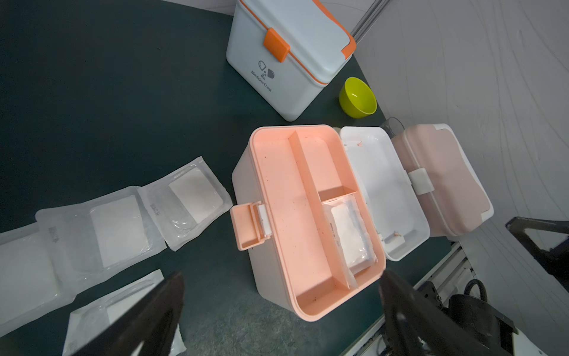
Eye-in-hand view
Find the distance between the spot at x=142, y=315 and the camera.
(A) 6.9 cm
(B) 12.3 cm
(A)
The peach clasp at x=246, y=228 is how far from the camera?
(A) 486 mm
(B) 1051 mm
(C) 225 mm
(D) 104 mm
(C)
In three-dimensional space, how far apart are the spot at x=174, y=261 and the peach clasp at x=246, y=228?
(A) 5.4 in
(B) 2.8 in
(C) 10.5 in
(A)
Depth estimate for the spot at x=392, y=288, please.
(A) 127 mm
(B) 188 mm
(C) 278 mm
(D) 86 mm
(D)
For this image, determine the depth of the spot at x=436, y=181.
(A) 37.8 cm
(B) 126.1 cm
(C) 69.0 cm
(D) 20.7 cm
(A)
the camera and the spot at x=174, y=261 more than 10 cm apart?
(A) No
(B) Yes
(B)
